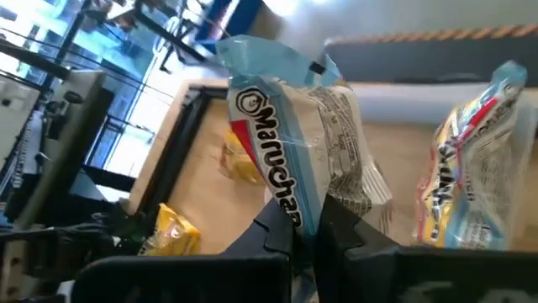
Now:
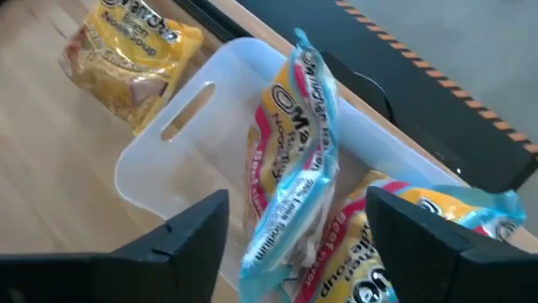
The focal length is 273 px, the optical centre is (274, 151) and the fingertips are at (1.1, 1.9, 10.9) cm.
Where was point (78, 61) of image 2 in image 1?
[227, 164]
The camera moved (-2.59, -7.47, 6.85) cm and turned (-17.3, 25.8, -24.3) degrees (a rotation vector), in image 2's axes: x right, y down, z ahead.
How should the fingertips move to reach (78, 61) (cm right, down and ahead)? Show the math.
In image 1: (227, 164)
Lens distortion: small
With the camera's turn undone = (227, 164) rotated by (17.3, -25.8, 24.3) degrees = (95, 17)
Parallax in y = 17 − 61 = -44 px
Pixels from centre = 17 − 151 = -134 px
Depth = (focal length × move down − pixels from centre × move ahead) ÷ parallax = (273 × (-7.47) − (-134) × 6.85) ÷ (-44) = (-2039.31 − (-917.9)) ÷ (-44) = -1121.41 ÷ (-44) = 25.5 cm
Right of the camera ≈ -18.5 cm
Down from the camera ≈ -8.6 cm
From the fingertips = (right, down, depth) − fingertips = (-18.5, -8.6, 25.5) − (1.1, 1.9, 10.9) = (-19.6, -10.5, 14.6) cm
Between the fingers? no
